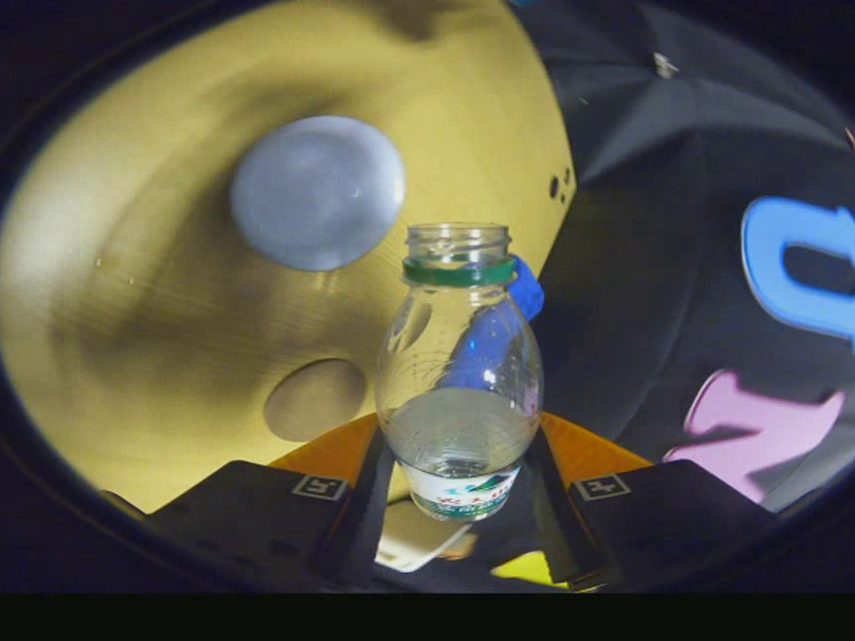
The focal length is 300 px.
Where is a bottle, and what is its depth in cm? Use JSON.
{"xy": [461, 359], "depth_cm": 9.0}
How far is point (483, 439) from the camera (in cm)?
9.5
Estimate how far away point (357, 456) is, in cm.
9.4
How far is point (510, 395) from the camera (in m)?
0.10
